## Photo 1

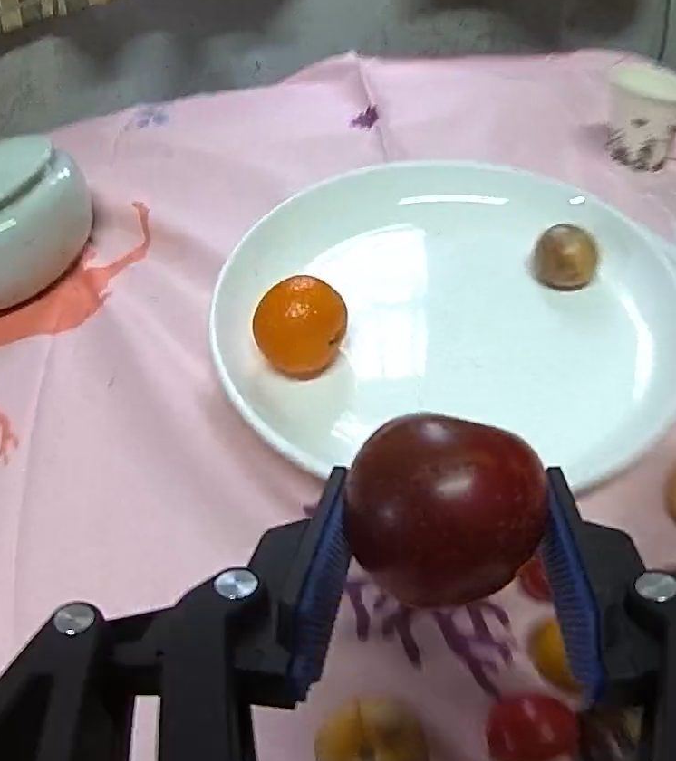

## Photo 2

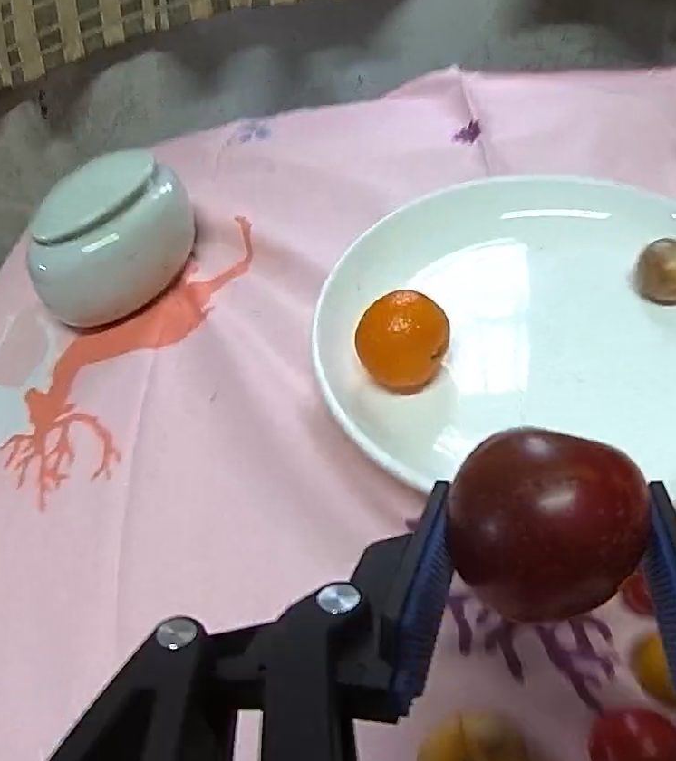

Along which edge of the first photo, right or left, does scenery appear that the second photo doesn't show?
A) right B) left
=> A
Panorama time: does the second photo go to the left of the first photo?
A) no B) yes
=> B
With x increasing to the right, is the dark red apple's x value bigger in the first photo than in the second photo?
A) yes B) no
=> B
